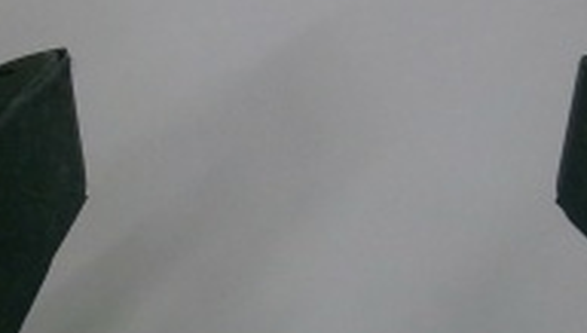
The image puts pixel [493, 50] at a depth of 19.6 cm.
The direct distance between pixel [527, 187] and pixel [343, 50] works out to 6.2 cm.
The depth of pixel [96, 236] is 14.7 cm.
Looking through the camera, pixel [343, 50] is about 18.1 cm away.
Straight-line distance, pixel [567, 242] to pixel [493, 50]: 5.9 cm.
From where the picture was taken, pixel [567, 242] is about 18.1 cm away.
